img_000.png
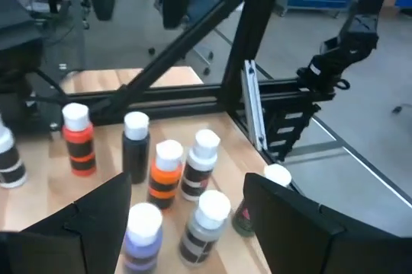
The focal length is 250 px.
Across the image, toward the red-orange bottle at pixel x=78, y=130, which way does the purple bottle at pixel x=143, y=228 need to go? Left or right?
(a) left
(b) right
a

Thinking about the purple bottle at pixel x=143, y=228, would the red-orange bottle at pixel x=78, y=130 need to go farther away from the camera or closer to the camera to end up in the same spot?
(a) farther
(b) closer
b

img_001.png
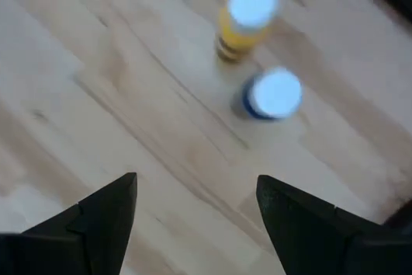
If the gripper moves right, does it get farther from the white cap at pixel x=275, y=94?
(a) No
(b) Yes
a

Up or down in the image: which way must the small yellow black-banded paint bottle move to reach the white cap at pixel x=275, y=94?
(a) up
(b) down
b

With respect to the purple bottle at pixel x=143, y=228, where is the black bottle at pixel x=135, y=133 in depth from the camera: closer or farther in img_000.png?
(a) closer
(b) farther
b

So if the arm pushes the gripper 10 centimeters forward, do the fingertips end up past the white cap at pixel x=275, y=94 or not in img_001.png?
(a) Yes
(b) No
a

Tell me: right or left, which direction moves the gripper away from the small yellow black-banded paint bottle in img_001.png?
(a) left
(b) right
a

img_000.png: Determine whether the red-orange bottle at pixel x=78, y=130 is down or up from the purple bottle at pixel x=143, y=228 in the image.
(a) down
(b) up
b

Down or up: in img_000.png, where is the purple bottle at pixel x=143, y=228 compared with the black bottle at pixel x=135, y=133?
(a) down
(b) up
a

